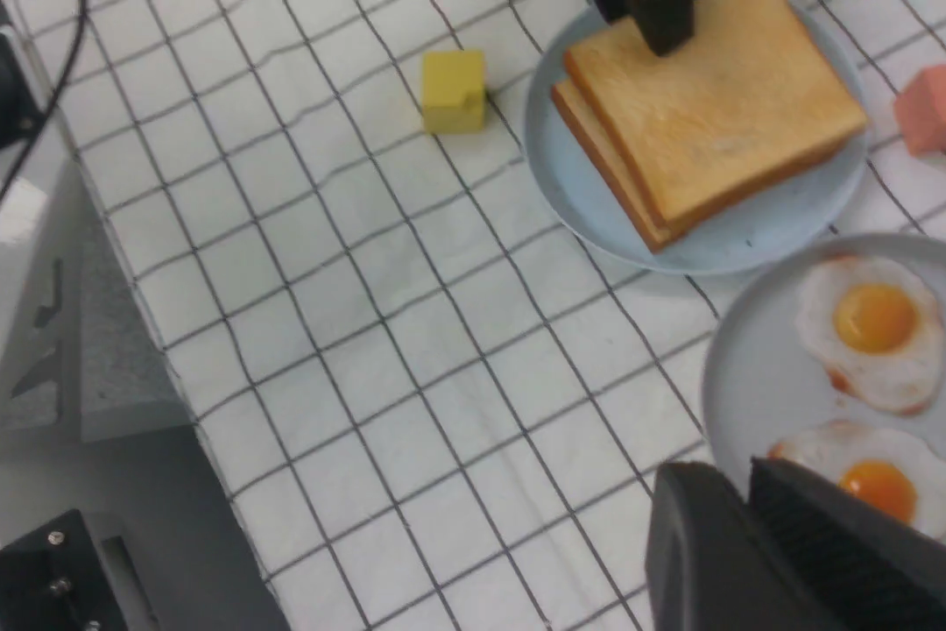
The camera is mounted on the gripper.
### Does nudging the yellow block at column 450, row 67 on its left side, as the camera sees it, move it closer or farther, relative to the pink block at column 925, row 102?
Closer

### Answer true or false: the pink block at column 925, row 102 is to the left of the yellow block at column 450, row 67.
False

